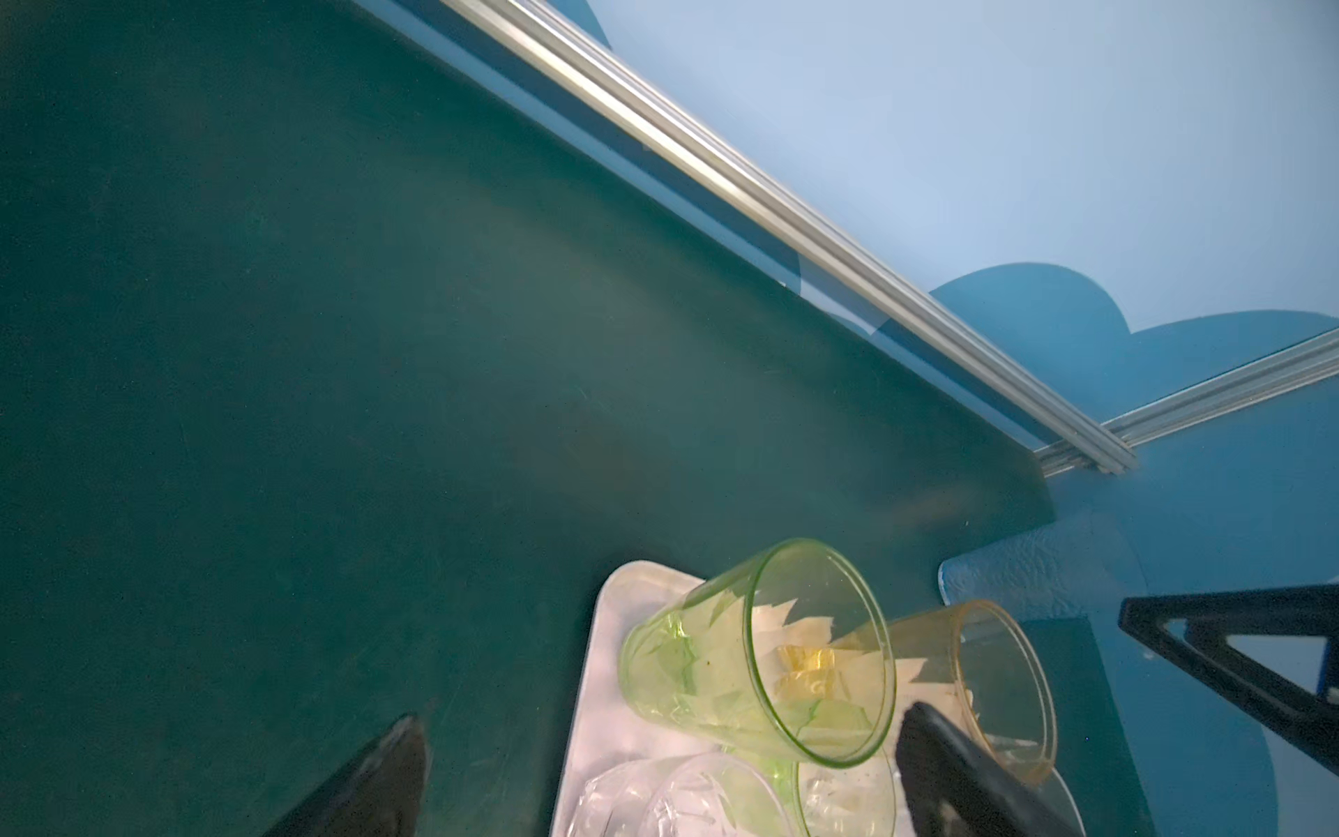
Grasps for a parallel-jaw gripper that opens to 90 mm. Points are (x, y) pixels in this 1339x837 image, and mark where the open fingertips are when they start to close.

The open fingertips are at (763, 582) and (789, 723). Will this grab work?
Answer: No

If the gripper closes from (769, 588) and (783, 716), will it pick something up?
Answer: No

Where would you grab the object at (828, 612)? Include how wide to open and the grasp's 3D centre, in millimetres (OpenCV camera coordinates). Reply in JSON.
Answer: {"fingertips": [[759, 542], [794, 776]], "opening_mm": 90, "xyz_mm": [51, 86, 210]}

